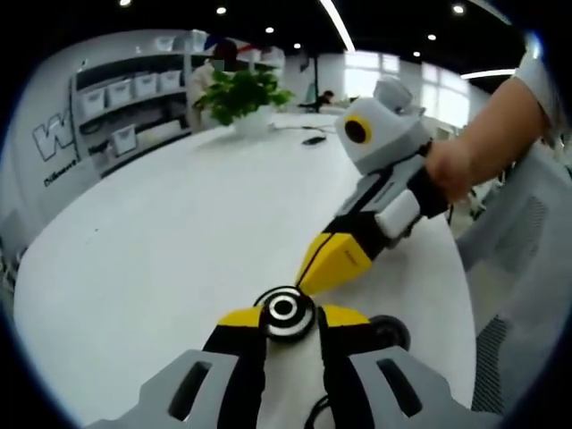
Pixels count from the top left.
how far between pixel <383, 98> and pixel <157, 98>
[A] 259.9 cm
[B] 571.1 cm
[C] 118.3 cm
[A]
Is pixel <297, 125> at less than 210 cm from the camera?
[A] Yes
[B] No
[A]
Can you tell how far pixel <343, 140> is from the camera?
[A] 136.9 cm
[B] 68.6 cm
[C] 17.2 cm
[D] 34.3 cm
[C]
